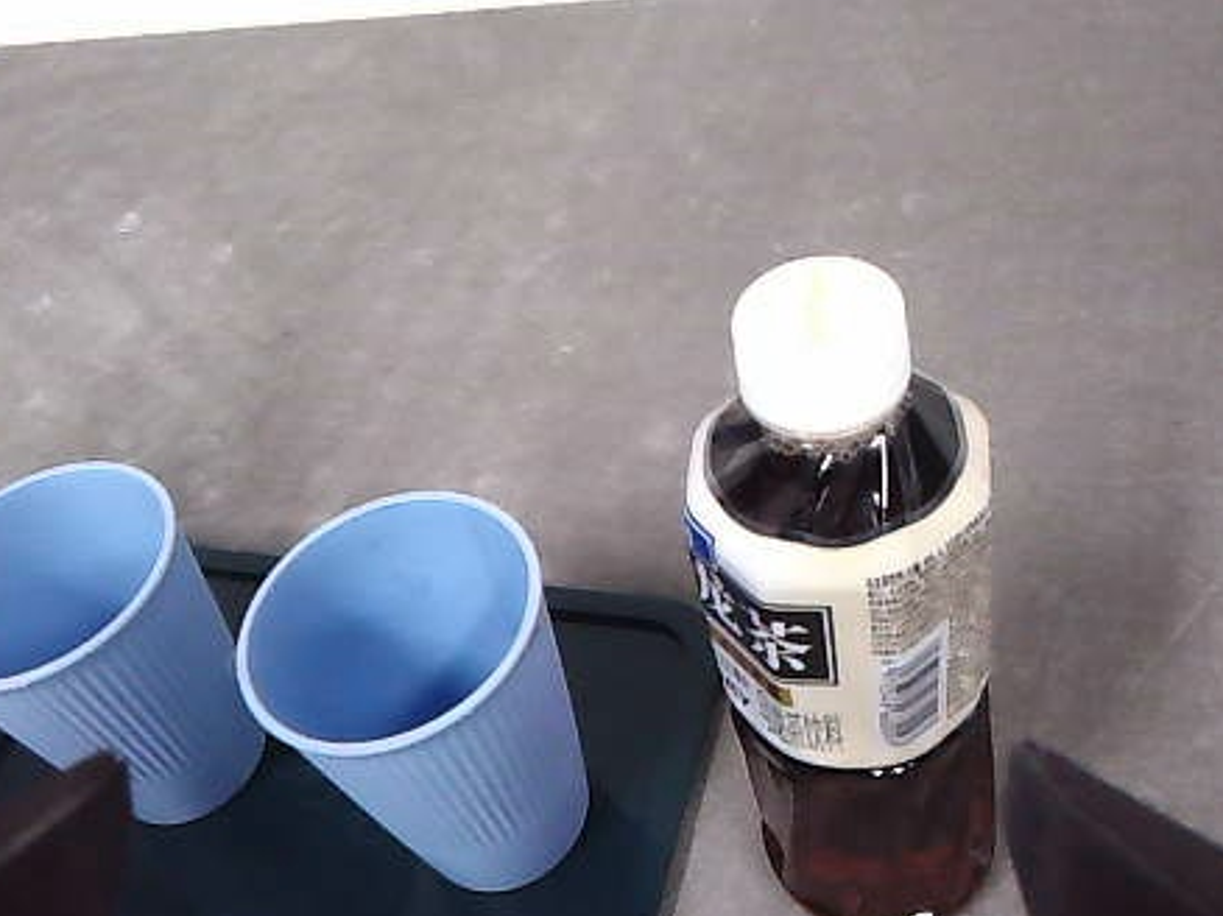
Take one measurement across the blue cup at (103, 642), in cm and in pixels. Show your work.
Physical size ≈ 7.8 cm
Edge pixels: (32, 750), (178, 529)
Size in pixels = √((178 - 32)² + (750 - 529)²) = 265 px
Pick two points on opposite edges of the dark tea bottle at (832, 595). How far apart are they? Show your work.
Physical size ≈ 5.7 cm
Edge pixels: (702, 597), (990, 594)
Size in pixels = √((990 - 702)² + (597 - 594)²) = 288 px
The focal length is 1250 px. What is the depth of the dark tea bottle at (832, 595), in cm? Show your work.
Distance from the camera = focal length · physical size / size in pixels = 1250 · 5.7 / 288 = 24.7 cm
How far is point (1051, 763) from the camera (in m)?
0.114
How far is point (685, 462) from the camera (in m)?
0.486
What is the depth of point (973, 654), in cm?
26.6
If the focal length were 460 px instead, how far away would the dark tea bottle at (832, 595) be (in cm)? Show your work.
Distance from the camera = focal length · physical size / size in pixels = 460 · 5.7 / 288 = 9.1 cm
